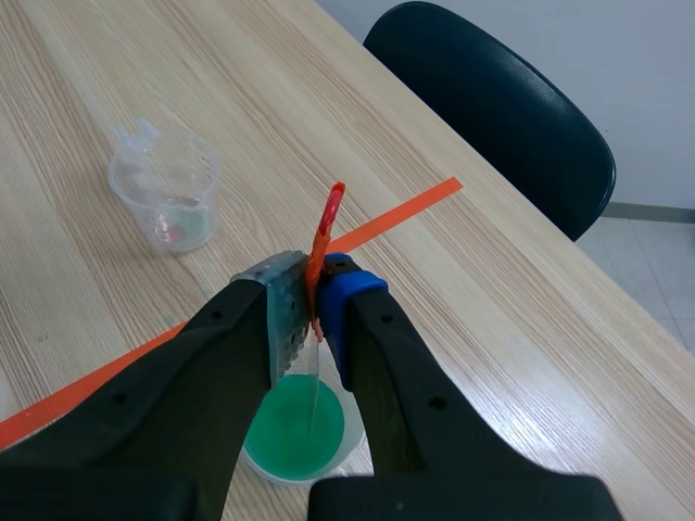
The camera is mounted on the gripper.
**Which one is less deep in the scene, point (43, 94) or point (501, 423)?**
Point (501, 423).

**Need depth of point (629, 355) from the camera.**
Roughly 457 mm.

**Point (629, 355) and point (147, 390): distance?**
Roughly 520 mm.

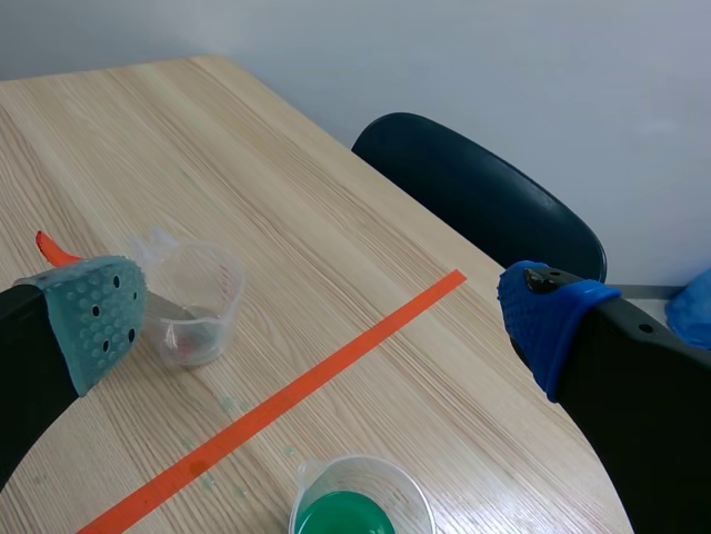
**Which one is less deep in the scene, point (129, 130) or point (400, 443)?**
Point (400, 443).

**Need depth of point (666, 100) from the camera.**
Roughly 1093 mm.

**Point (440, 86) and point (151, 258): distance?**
Roughly 786 mm.

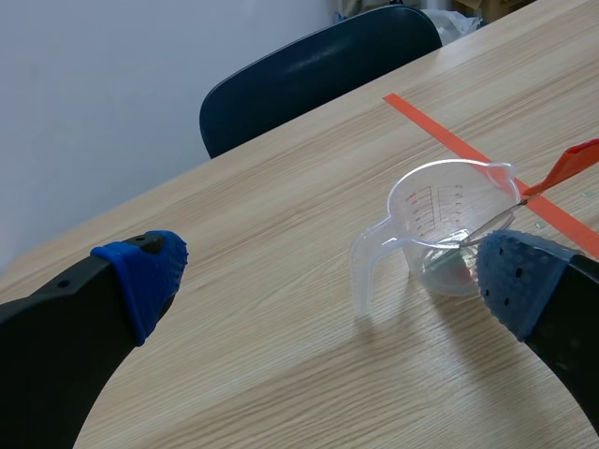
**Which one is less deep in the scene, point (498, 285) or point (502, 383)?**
Point (498, 285).

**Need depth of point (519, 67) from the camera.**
Roughly 503 mm.

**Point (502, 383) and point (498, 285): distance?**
Roughly 204 mm.

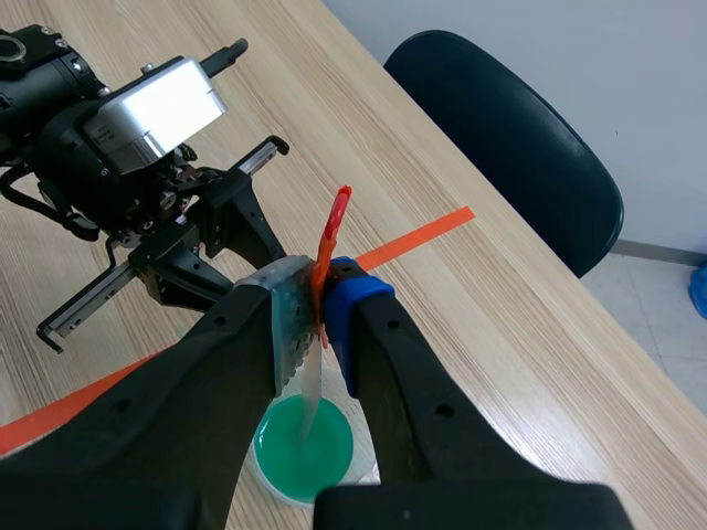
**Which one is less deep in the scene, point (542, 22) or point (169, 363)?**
Point (169, 363).

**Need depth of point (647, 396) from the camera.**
Roughly 481 mm.

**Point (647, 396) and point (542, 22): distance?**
Roughly 770 mm.

